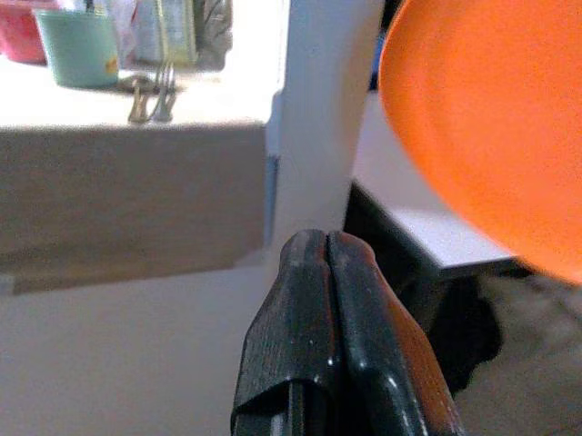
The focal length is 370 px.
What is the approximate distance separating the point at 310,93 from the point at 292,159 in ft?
0.24

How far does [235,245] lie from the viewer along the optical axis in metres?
0.44

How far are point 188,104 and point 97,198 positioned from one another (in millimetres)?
140

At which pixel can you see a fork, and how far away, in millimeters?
[165,91], 449 millimeters

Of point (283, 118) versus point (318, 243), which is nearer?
point (318, 243)

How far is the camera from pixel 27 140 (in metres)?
0.32

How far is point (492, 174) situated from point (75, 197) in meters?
0.35

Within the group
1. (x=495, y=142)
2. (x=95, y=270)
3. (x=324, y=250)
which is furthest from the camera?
(x=95, y=270)

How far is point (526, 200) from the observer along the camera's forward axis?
0.21m

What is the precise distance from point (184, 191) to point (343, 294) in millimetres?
341

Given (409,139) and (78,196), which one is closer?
(409,139)

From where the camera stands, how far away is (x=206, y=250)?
0.43 metres

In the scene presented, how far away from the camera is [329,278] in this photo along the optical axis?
75 millimetres

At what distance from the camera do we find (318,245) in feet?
0.28

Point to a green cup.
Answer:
(82, 44)

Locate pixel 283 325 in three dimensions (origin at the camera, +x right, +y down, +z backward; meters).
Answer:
(-0.002, 0.018, -0.063)

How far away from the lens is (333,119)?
0.39 metres

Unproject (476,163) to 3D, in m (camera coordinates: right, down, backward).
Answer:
(0.115, -0.034, -0.233)

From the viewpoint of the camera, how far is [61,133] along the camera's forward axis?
0.32 metres
